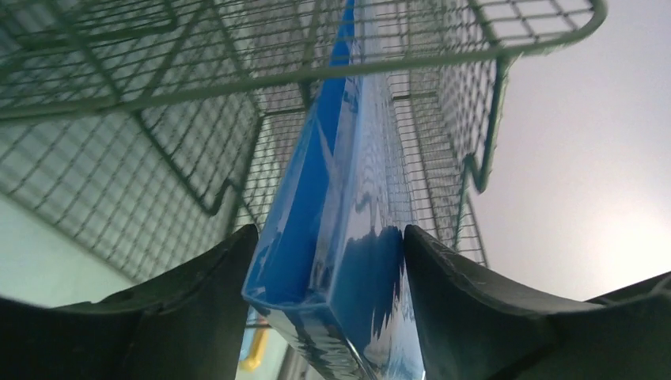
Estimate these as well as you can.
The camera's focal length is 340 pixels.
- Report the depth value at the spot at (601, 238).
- About 22.9 inches.
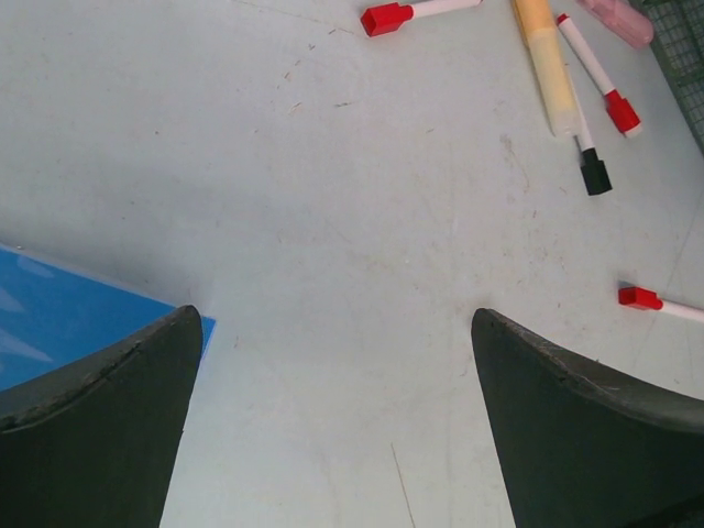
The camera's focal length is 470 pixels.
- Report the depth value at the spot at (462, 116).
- About 12.3 inches.
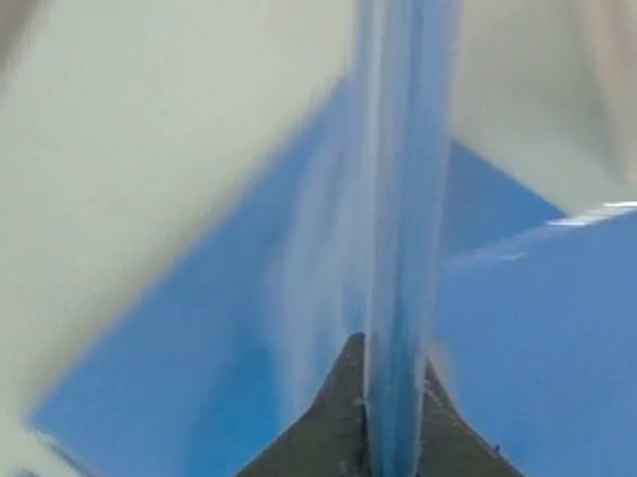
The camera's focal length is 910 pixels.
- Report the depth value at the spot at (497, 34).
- About 18.9 inches.
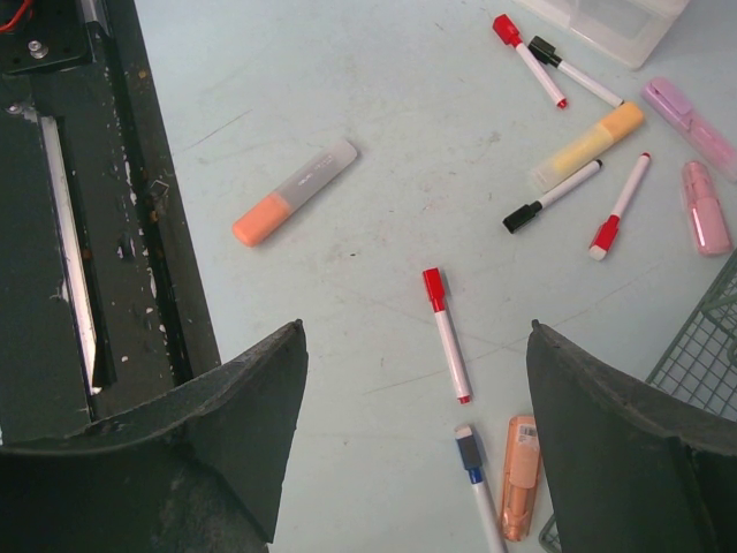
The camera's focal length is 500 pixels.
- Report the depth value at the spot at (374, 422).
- About 14.5 inches.
